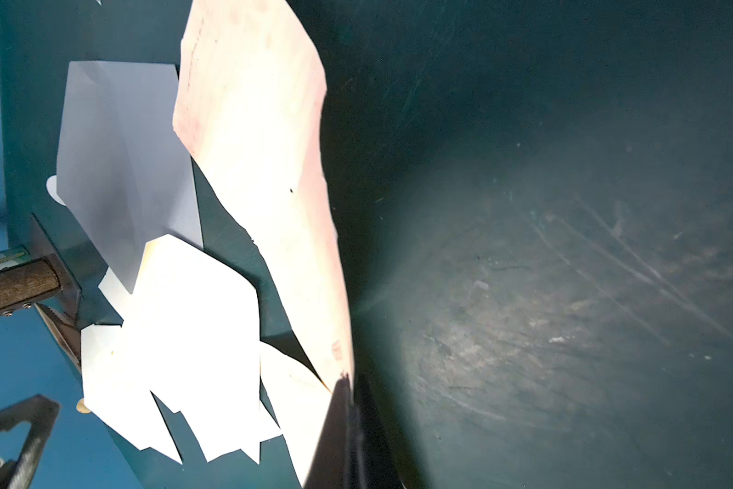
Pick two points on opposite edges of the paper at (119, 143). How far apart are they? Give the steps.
Actual size: about 19.1 cm
Edges: (108, 62), (137, 272)
Size in the image = sqrt((137 - 108)^2 + (272 - 62)^2) = 212 px
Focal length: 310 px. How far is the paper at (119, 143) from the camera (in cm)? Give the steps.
Depth = focal length * actual size / size in the image = 310 * 19.1 / 212 = 27.9 cm
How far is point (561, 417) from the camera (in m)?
0.148
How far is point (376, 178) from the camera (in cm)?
16.2
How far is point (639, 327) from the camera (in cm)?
12.2
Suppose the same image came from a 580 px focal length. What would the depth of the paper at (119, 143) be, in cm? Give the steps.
Depth = focal length * actual size / size in the image = 580 * 19.1 / 212 = 52.3 cm
